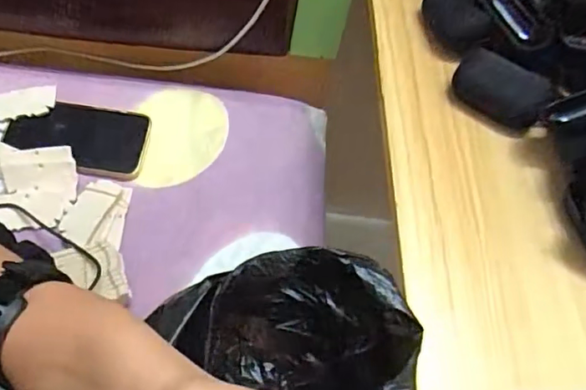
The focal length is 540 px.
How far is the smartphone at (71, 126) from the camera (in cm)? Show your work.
Opposite edges: (7, 125), (144, 149)
True size across the line of sight ≈ 14.1 cm
Size in the image = sqrt((144 - 7)^2 + (149 - 125)^2) = 139 px
Distance = focal length * true size / size in the image = 540 * 14.1 / 139 = 54.8 cm
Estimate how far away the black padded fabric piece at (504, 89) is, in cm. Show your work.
Opposite edges: (457, 67), (544, 110)
True size across the line of sight ≈ 6.8 cm
Size in the image = sqrt((544 - 457)^2 + (110 - 67)^2) = 97 px
Distance = focal length * true size / size in the image = 540 * 6.8 / 97 = 37.9 cm
